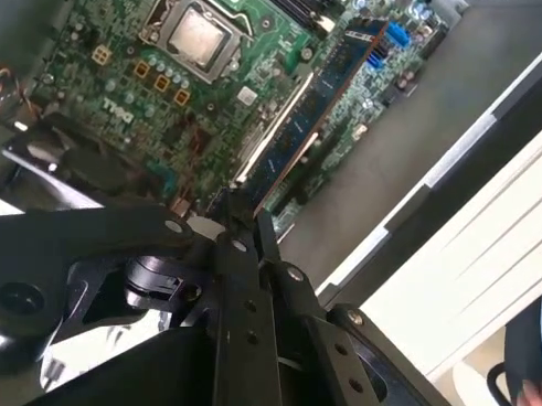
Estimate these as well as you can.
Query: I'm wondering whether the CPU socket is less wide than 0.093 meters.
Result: yes
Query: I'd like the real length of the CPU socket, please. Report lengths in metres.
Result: 0.073 meters end to end.
